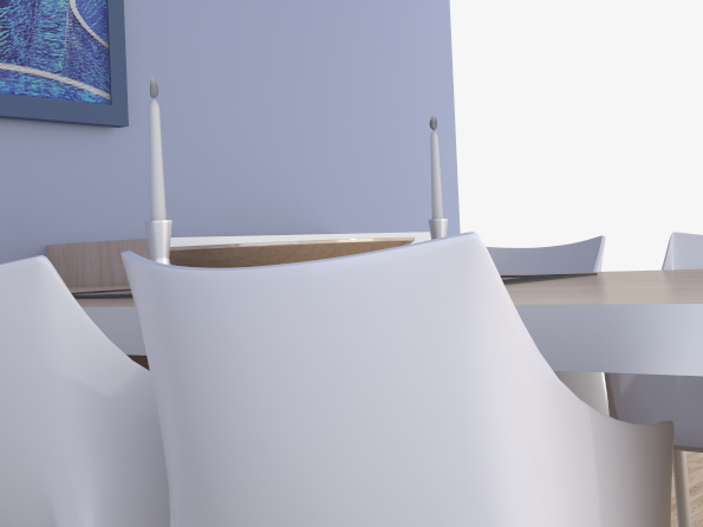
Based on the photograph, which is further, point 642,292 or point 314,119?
point 314,119

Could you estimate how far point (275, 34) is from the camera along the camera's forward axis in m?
3.84

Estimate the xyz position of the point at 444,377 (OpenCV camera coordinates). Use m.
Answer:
(0.08, 0.09, 0.85)

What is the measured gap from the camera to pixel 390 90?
438 cm

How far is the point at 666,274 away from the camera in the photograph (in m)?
1.76

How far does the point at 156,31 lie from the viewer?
3.40 metres

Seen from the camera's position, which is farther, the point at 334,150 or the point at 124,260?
the point at 334,150

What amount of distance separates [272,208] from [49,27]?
1089 millimetres

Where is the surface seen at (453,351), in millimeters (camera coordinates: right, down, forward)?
(82, 71, 847)

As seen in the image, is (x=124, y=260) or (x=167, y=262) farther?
(x=167, y=262)

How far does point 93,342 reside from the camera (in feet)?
4.05

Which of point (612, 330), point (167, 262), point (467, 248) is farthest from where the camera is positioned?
point (167, 262)

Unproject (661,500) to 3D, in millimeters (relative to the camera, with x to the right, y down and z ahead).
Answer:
(320, 245, 1077)

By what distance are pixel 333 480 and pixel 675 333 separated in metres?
0.35

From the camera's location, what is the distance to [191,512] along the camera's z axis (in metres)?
1.07

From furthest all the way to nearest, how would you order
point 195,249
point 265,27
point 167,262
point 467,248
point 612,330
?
point 265,27 > point 195,249 > point 167,262 > point 612,330 > point 467,248

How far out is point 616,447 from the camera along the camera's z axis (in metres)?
0.99

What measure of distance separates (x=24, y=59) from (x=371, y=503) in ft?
7.80

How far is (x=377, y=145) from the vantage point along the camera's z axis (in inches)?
169

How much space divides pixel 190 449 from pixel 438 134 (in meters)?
3.74

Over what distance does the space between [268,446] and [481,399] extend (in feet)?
0.66

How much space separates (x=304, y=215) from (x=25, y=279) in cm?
275

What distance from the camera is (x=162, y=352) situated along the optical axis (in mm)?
1031
